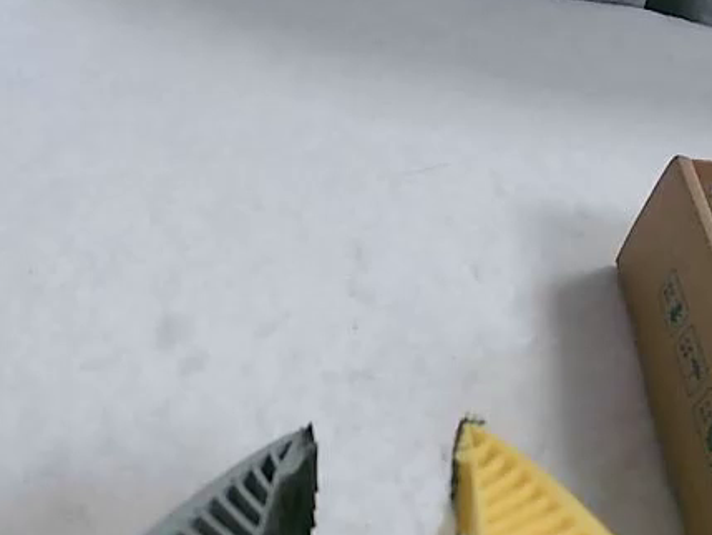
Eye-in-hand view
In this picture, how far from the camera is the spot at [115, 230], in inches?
11.7

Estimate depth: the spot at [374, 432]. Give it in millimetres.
255

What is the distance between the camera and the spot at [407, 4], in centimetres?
44.2

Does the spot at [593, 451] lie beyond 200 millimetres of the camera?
Yep.

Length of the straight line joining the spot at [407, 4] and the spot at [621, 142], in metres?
0.148

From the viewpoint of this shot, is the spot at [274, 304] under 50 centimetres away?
Yep.

